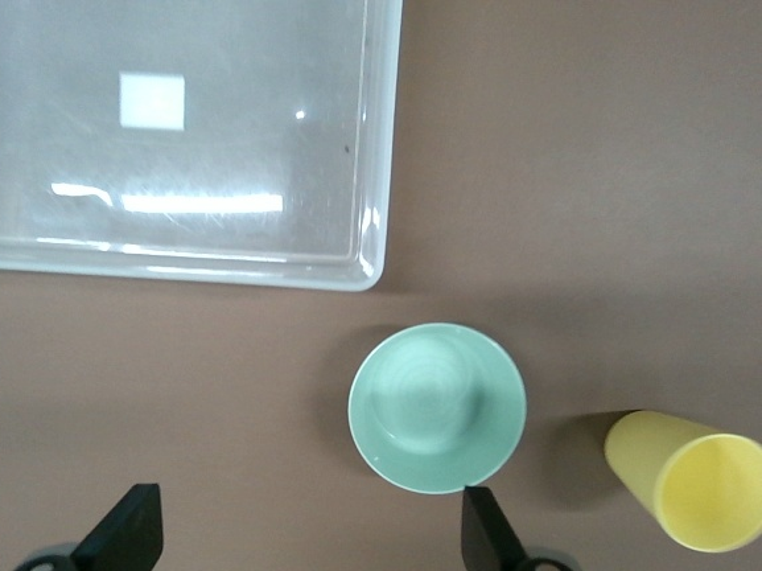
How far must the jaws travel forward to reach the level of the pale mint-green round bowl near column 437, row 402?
approx. 22.5 centimeters
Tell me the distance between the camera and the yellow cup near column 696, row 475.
approx. 35.9 centimeters
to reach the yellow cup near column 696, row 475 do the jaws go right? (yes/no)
yes
